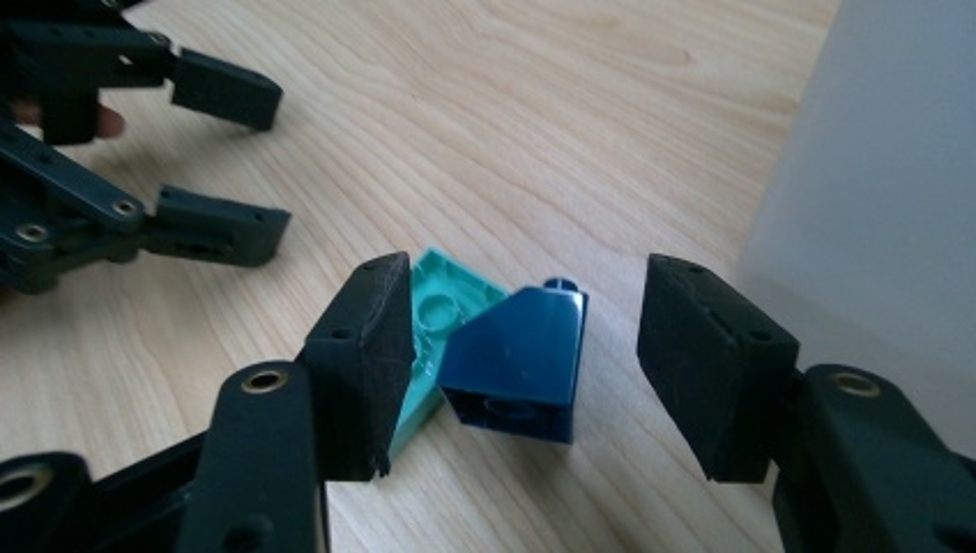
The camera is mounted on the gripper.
Q: 70mm wide hole, the blue brick pass or not
Reply YES or NO.
A: YES
Q: Checking: how far is the blue brick from my camera right now? [mm]
A: Around 114mm
